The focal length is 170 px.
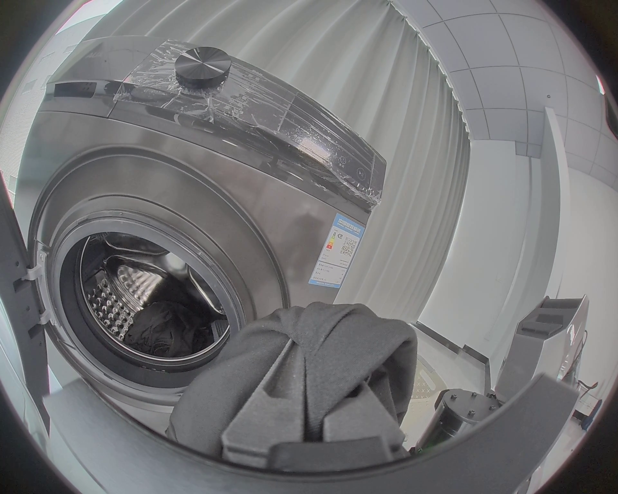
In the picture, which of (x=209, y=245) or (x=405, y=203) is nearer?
(x=209, y=245)

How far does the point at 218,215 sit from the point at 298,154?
11.2 centimetres

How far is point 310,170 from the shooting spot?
190 millimetres

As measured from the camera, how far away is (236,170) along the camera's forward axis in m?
0.157

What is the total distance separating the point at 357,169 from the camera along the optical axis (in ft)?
0.716

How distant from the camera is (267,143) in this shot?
158 mm

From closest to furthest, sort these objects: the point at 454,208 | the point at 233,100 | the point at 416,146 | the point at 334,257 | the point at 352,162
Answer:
the point at 233,100 → the point at 352,162 → the point at 334,257 → the point at 416,146 → the point at 454,208

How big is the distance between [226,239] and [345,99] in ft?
2.683

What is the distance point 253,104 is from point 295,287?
0.233 metres

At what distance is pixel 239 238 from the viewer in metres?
0.186

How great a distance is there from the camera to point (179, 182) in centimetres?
13.9

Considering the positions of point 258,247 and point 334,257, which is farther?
point 334,257

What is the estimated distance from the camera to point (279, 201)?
188 mm

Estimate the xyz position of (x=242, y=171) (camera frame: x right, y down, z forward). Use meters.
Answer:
(-0.070, -0.079, 0.160)

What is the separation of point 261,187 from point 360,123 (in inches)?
30.99

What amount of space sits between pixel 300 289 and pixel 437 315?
243.6 cm

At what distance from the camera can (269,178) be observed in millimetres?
174

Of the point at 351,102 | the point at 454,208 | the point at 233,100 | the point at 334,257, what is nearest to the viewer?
the point at 233,100

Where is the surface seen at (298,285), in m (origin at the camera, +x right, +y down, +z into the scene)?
(-0.015, 0.055, 0.234)

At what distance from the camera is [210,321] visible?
454mm

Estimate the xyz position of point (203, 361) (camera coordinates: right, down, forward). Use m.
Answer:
(-0.210, 0.229, 0.257)

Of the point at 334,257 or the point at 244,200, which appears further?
the point at 334,257

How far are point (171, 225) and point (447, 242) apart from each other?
2.378m
